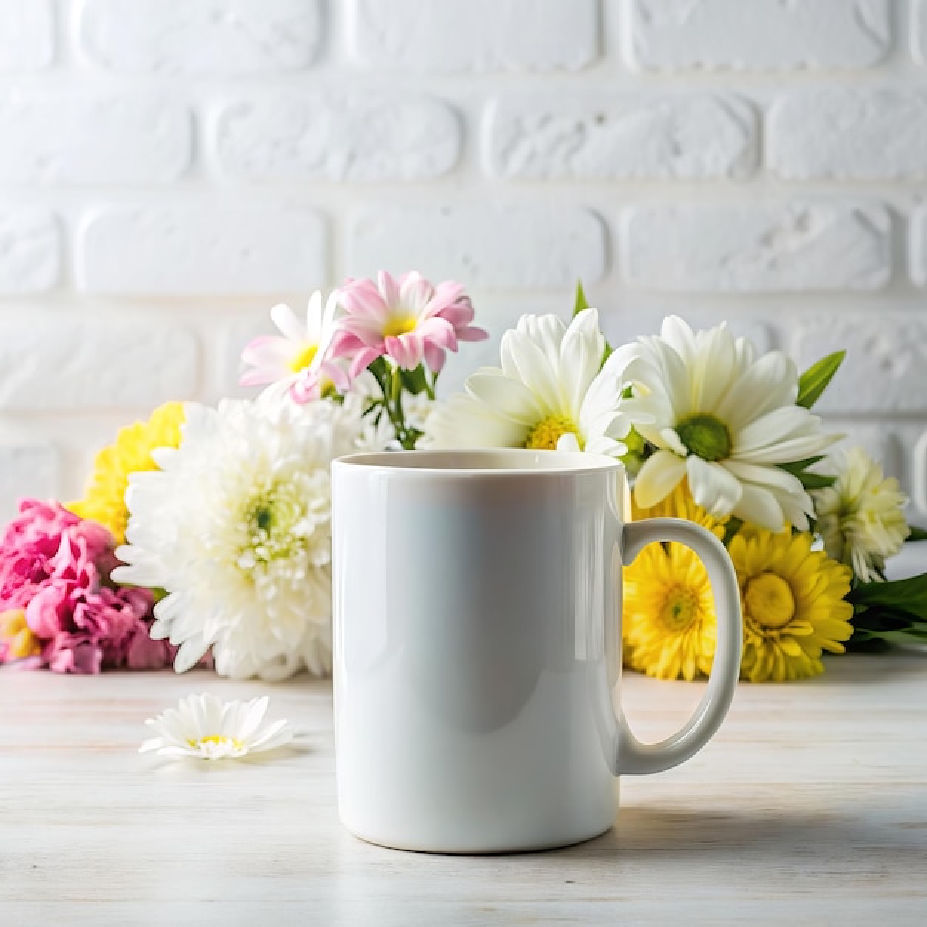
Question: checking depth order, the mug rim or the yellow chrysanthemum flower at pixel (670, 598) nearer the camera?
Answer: The mug rim.

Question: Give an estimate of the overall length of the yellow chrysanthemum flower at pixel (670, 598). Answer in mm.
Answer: ~69 mm.

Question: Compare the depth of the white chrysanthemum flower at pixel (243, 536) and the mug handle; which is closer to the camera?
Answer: The mug handle.

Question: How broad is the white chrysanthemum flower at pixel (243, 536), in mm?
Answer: ~95 mm.

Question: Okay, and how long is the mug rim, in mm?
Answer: ~79 mm.

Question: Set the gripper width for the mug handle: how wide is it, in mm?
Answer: ~39 mm.

